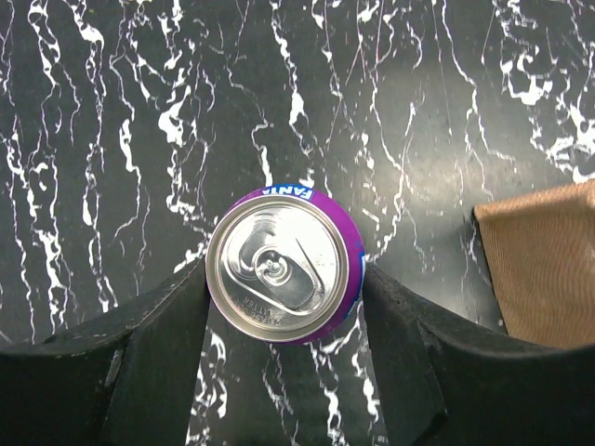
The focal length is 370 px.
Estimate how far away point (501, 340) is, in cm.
7.4
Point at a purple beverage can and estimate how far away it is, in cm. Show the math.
Position in the image: (285, 264)
Edges: (205, 263), (364, 263)
Span in pixels = 364 - 205 = 159 px
Physical span ≈ 5.9 cm
Distance from the camera = focal length × physical span / span in pixels = 370 × 5.9 / 159 = 13.7 cm
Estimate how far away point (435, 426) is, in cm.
7.5
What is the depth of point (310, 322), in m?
0.130
